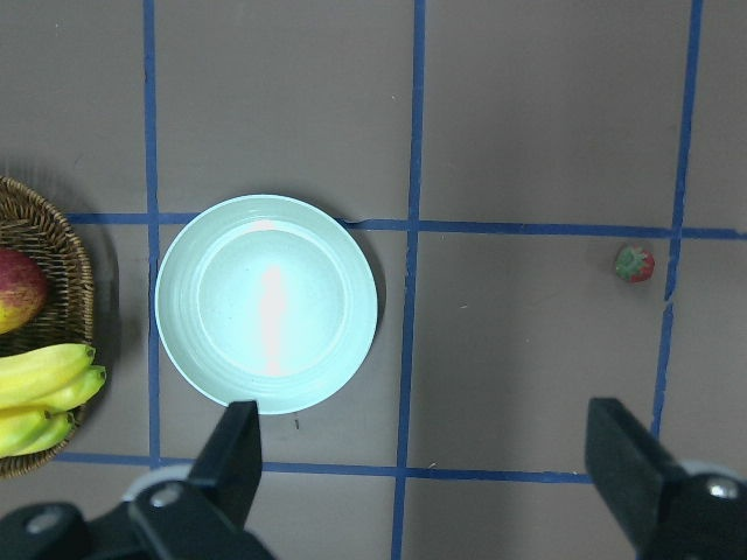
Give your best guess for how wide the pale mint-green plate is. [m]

around 0.196 metres

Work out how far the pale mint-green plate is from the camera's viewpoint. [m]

around 0.500 metres

